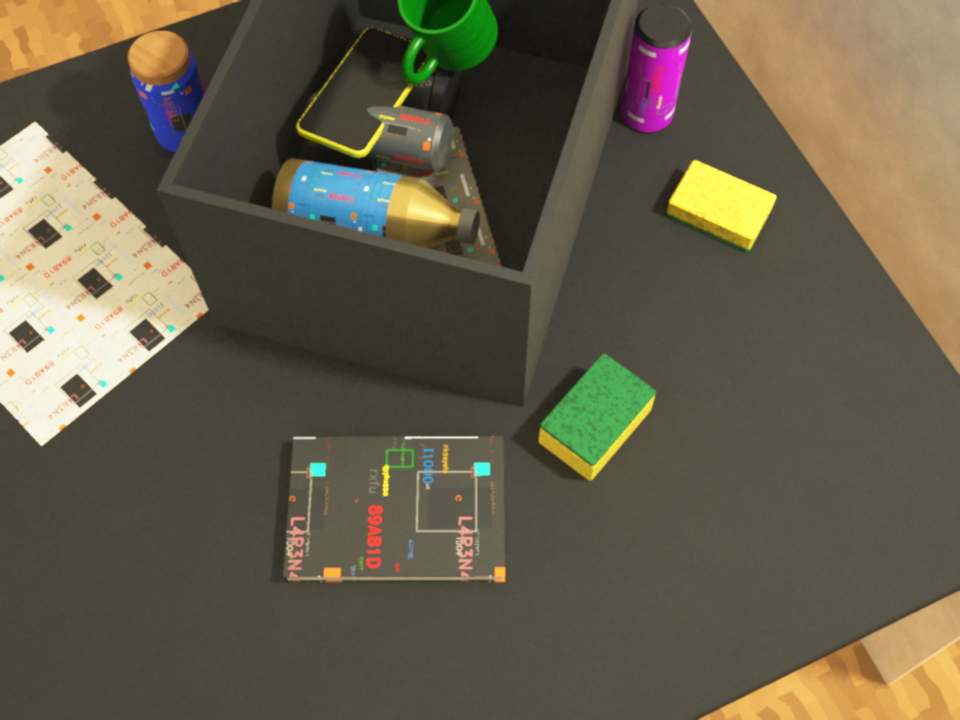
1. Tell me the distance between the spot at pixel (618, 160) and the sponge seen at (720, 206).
120 mm
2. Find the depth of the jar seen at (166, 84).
1117 mm
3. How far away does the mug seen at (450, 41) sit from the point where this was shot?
1084 mm
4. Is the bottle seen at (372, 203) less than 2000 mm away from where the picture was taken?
Yes
